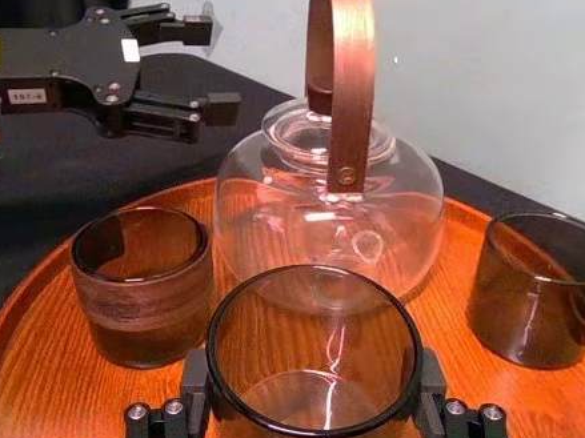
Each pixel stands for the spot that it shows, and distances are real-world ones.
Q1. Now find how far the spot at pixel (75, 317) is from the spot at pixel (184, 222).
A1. The Euclidean distance from the spot at pixel (184, 222) to the spot at pixel (75, 317) measures 85 mm.

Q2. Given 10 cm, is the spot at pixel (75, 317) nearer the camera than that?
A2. No

